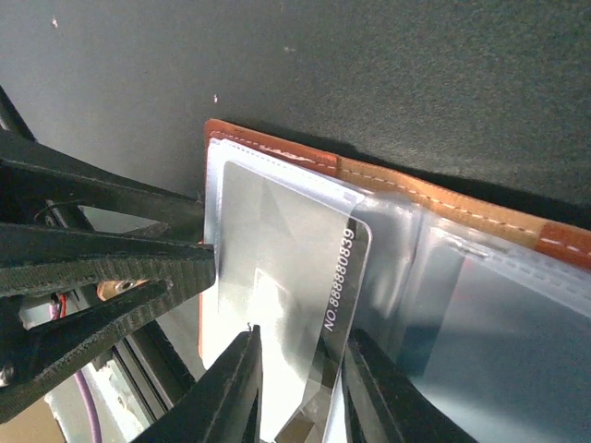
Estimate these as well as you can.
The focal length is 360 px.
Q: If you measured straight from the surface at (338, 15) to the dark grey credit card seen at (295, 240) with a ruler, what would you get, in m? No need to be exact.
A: Somewhere around 0.05 m.
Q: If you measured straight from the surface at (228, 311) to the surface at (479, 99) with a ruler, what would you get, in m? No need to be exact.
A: Somewhere around 0.09 m.
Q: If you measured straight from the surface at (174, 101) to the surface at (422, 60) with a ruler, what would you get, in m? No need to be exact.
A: Somewhere around 0.10 m.
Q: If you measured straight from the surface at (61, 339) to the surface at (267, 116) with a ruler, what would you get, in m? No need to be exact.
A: Somewhere around 0.09 m.
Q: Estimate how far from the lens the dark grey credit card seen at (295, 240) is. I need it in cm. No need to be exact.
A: 9 cm from the camera.
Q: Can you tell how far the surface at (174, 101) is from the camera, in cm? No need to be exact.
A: It's about 14 cm away.
